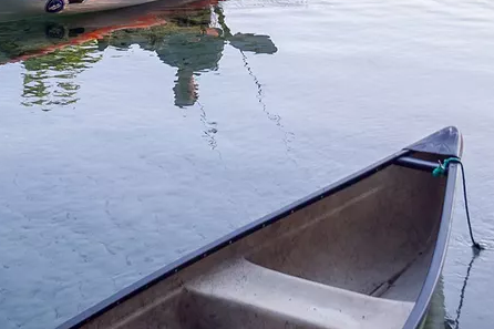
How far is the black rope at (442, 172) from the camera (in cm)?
487.9
